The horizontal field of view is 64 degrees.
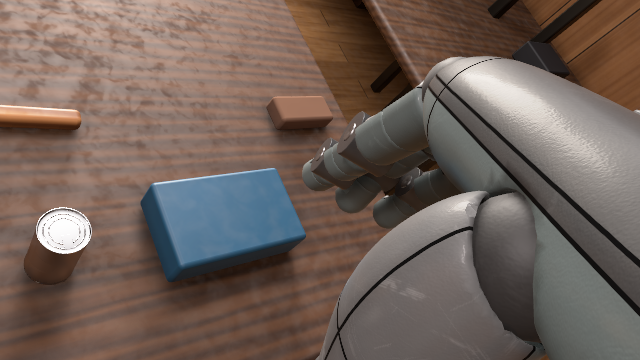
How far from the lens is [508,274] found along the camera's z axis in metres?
0.082

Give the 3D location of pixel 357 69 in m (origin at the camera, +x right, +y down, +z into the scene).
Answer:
(0.231, -0.681, 3.151)

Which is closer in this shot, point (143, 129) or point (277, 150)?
point (143, 129)

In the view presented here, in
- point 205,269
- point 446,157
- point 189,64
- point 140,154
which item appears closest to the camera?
point 446,157

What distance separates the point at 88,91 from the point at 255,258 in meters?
0.498

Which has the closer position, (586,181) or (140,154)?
(586,181)

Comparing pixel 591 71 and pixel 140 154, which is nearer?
pixel 140 154

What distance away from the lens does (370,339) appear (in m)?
0.096

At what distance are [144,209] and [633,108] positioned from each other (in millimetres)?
2427

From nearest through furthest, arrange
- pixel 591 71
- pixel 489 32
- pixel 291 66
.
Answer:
1. pixel 291 66
2. pixel 489 32
3. pixel 591 71

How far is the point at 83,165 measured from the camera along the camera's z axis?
0.987 meters

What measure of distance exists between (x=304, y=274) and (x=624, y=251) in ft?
3.610

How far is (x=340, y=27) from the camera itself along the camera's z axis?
10.806 ft

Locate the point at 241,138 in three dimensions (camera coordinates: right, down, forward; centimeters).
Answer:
(-19.2, -10.1, 125.0)

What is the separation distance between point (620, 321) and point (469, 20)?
2.395 meters

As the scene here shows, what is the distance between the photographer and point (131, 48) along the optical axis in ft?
3.948

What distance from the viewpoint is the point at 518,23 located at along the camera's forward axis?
260.2 centimetres

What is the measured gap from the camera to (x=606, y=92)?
2.569 meters

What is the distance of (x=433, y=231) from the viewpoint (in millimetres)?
91

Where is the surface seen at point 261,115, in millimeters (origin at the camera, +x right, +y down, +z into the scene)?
(-152, -168, 1329)

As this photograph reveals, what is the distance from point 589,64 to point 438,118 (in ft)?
9.481

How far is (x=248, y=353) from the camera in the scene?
0.977 metres

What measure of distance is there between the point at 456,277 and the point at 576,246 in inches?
0.80
